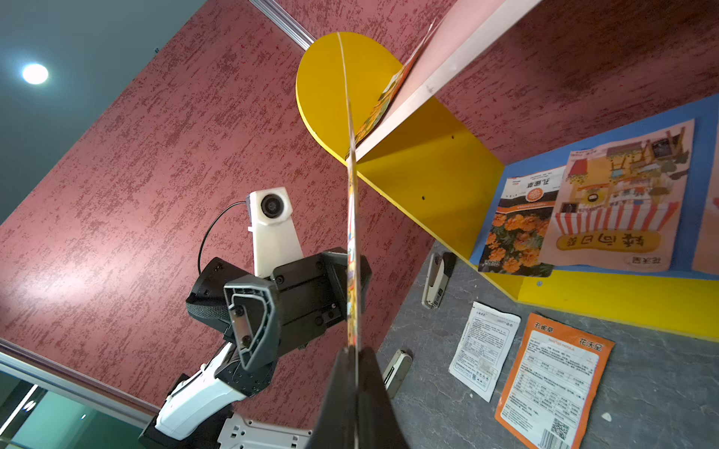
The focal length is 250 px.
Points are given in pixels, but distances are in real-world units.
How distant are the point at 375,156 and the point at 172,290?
630mm

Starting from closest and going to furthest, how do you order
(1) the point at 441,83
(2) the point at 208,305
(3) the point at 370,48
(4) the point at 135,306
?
(1) the point at 441,83
(2) the point at 208,305
(3) the point at 370,48
(4) the point at 135,306

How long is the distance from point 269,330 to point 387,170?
292 millimetres

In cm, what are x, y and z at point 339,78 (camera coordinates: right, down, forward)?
(-2.4, -20.1, 38.6)

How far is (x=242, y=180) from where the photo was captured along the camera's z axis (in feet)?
2.354

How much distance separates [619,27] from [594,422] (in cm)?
53.0

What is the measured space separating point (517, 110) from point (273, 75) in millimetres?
668

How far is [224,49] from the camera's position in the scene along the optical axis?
714 mm

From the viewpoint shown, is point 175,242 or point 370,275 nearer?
point 370,275

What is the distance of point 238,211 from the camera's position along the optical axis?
0.711 m

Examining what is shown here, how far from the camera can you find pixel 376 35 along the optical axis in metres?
0.639

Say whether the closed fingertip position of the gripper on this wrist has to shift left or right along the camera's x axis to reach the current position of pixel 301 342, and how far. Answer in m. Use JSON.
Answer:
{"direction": "left", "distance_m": 0.047}

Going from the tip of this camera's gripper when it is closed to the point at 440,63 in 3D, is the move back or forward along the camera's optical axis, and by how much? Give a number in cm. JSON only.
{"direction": "forward", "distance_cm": 8.0}

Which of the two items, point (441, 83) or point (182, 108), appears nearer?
point (441, 83)

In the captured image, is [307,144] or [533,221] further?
[307,144]

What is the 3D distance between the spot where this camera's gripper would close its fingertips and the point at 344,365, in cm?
1.5

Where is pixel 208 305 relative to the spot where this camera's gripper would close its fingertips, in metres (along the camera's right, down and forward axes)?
(-0.170, 0.042, 0.196)

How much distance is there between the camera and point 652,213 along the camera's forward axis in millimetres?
253

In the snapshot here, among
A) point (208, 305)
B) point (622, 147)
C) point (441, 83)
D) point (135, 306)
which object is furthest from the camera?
point (135, 306)

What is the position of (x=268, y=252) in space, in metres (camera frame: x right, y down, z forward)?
(-0.083, 0.029, 0.243)

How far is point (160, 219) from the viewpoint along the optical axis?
65.4 centimetres

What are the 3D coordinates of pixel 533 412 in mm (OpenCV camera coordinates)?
(258, 260, 364)

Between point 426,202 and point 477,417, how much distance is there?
1.150 feet

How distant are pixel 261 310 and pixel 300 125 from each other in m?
0.674

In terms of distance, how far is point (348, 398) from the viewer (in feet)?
0.229

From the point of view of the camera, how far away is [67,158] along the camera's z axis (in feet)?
1.962

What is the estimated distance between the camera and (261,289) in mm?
168
